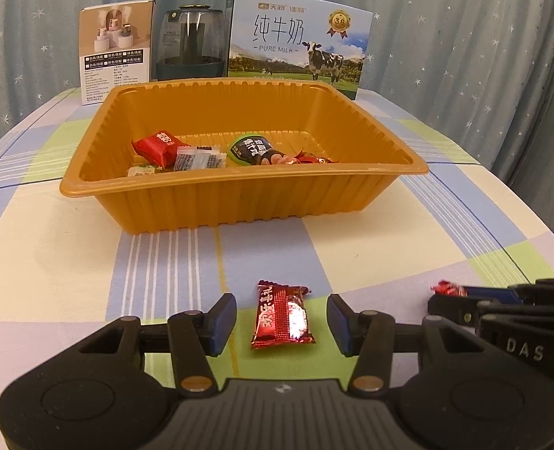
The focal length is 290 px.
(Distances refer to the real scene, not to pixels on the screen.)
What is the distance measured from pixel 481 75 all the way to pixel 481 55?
0.268 ft

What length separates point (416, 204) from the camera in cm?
29.3

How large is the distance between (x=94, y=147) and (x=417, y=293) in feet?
0.872

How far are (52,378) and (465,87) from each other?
1264 millimetres

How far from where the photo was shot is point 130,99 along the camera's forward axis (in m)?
0.282

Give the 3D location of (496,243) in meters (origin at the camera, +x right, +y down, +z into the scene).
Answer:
(0.243, 0.020, 0.259)

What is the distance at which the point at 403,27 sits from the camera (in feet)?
2.151

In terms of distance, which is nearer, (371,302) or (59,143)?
(371,302)

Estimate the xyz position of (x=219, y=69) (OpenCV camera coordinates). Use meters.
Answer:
(-0.106, -0.284, 0.475)

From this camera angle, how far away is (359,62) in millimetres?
521

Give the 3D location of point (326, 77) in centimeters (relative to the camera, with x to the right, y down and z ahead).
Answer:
(9.8, -29.6, 53.0)

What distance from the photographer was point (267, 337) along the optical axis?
15.1 centimetres

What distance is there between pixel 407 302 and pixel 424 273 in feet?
0.127

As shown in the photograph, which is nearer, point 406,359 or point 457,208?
point 406,359

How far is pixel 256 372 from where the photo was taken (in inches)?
5.66

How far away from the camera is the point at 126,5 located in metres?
0.338

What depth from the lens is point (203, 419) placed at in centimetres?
4.7

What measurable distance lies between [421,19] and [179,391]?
970 mm

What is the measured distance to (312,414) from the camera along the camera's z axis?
0.050 m

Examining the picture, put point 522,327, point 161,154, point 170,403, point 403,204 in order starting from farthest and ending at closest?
point 403,204 → point 161,154 → point 522,327 → point 170,403

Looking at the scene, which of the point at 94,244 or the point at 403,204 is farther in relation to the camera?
the point at 403,204

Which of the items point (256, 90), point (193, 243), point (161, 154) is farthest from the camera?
point (256, 90)

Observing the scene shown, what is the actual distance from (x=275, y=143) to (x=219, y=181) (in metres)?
0.178
